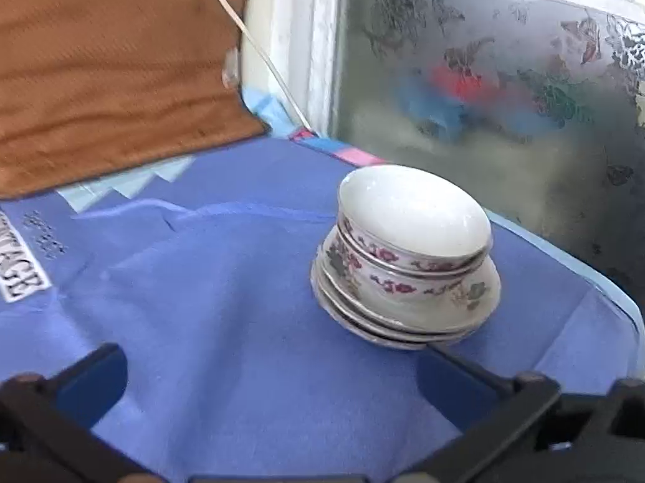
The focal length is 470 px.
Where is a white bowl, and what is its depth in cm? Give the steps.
Location: (410, 218)
Opposite edges: (338, 193), (489, 247)
Size in pixels = √((489 − 338)² + (247 − 193)²) = 160 px
Actual size ≈ 9.5 cm
Distance from the camera = focal length × actual size / size in pixels = 470 × 9.5 / 160 = 27.9 cm
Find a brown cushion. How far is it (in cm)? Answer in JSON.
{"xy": [105, 38], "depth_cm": 49.2}
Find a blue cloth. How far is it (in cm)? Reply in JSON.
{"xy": [243, 381], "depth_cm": 24.9}
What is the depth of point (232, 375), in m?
0.251
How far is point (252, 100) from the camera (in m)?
0.694
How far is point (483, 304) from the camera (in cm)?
26.3
